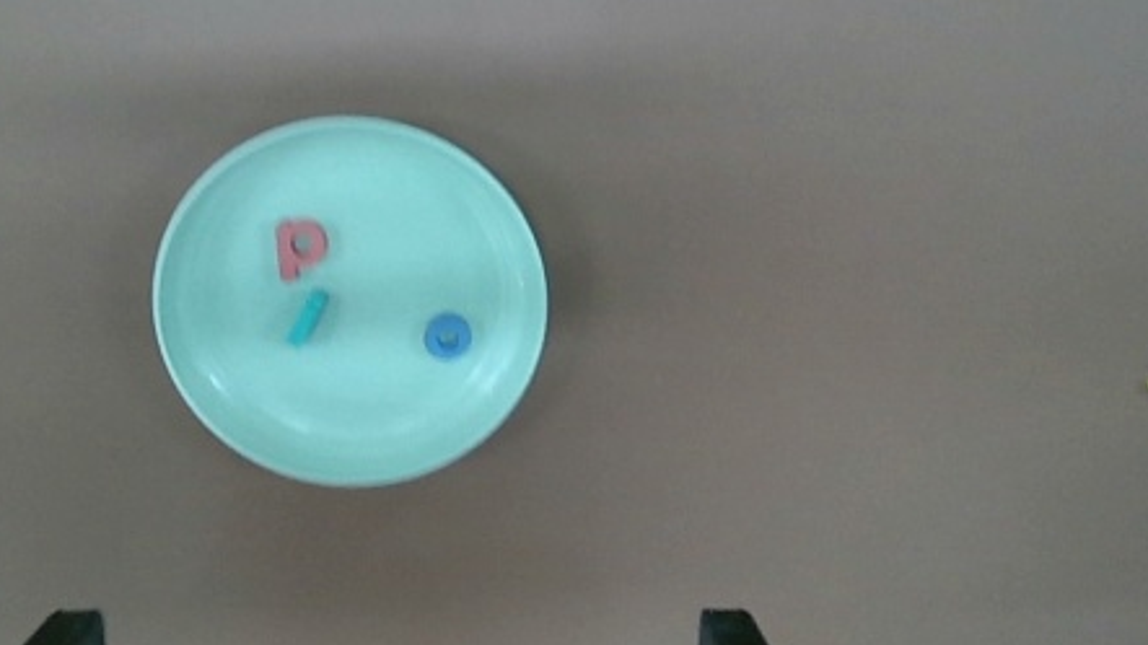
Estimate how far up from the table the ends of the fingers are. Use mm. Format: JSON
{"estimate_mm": 366}
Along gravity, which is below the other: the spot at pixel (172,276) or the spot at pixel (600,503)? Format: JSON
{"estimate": "spot at pixel (600,503)"}
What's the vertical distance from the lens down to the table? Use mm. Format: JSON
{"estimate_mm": 504}
